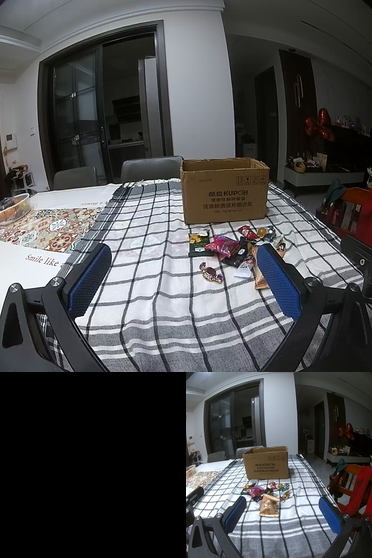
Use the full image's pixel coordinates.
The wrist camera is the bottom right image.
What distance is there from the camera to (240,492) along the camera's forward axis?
0.38 meters

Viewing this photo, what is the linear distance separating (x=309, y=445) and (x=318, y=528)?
3.69m

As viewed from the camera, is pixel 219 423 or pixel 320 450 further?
pixel 320 450

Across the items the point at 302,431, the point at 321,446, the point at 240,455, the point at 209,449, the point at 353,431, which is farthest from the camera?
the point at 302,431

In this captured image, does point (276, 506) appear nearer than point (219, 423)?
Yes

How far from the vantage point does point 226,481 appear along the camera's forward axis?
0.48 m

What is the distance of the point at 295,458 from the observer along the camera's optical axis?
2.627 ft

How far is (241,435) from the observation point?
3.81m

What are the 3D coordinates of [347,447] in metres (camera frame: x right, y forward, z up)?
(2.011, 2.021, 0.559)

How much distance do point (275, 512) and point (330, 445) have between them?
2.67 m

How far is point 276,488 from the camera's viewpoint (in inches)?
15.11

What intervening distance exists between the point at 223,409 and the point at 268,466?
2.02 metres

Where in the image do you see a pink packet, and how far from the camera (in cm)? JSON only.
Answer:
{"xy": [255, 491], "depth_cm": 35.2}

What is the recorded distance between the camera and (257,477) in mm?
474

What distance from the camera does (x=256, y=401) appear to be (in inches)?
57.33

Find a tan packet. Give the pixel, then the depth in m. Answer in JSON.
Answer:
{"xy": [269, 505], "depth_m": 0.263}

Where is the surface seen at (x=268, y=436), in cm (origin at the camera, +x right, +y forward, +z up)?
(-19.3, 156.8, 53.1)

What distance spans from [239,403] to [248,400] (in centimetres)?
48.2

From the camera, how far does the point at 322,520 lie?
210mm
